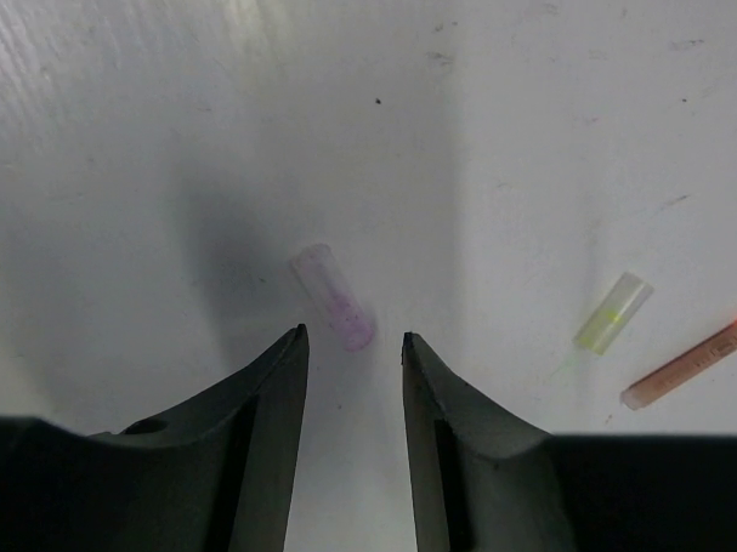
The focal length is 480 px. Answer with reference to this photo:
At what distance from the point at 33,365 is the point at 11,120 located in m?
0.070

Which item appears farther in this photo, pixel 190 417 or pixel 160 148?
pixel 160 148

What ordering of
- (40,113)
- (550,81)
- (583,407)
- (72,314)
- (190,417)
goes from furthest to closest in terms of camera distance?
(583,407) > (550,81) > (72,314) > (40,113) > (190,417)

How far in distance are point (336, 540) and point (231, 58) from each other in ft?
0.688

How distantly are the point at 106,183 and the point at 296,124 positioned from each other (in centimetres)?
5.4

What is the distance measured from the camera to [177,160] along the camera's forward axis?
13.0 cm

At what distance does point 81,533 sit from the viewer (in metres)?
0.042

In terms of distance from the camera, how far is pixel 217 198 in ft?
0.453

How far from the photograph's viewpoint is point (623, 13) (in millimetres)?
158

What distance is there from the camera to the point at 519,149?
6.55 inches

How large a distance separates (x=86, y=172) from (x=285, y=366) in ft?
0.241

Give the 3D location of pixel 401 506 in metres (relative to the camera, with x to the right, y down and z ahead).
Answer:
(0.016, 0.113, 0.231)

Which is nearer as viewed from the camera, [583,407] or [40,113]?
[40,113]

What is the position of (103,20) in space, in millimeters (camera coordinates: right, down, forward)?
(-62, -60, 111)

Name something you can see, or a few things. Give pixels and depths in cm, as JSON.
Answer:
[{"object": "lilac cap", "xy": [333, 299], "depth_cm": 16.6}, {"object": "yellow-green cap", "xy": [614, 313], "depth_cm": 22.4}, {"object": "orange pen", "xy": [698, 366], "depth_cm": 25.5}]

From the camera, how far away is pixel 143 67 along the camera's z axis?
118mm

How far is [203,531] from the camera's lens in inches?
2.55

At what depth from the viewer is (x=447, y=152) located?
157 mm
